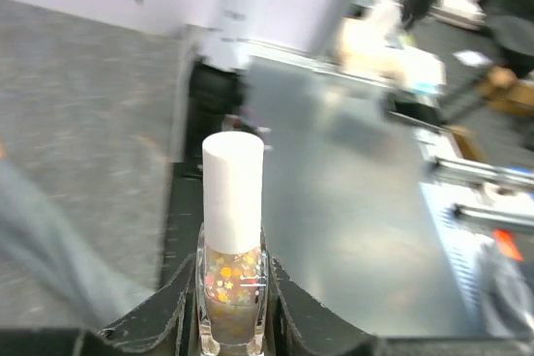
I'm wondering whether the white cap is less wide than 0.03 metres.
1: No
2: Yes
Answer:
2
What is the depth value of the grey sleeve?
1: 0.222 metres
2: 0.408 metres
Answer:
2
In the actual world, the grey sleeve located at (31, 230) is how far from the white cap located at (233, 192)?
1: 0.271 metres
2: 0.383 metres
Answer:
2
